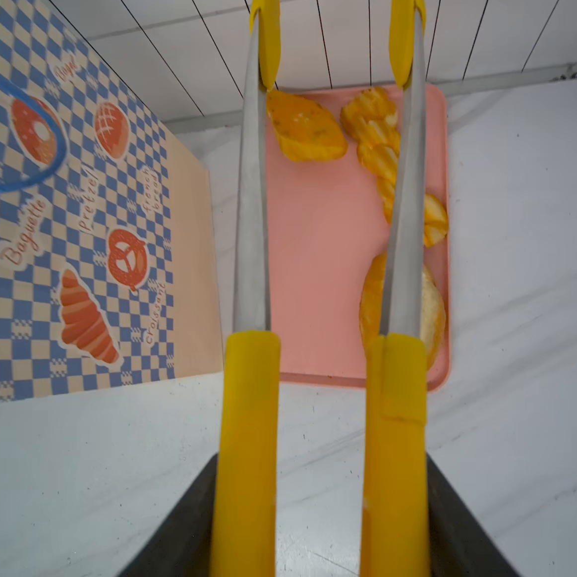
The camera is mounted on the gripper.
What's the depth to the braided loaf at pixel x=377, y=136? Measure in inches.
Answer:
The braided loaf at pixel x=377, y=136 sits about 17.0 inches away.
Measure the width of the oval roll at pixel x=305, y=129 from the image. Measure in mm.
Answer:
It measures about 75 millimetres.
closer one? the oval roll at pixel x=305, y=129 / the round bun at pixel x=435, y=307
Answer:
The round bun is nearer.
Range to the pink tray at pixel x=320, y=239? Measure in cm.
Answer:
Looks like 44.5 centimetres.
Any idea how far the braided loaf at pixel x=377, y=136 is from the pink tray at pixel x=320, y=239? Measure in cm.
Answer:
Straight line: 14.4 centimetres.
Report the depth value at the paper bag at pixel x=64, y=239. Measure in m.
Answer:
I'd say 0.254 metres.
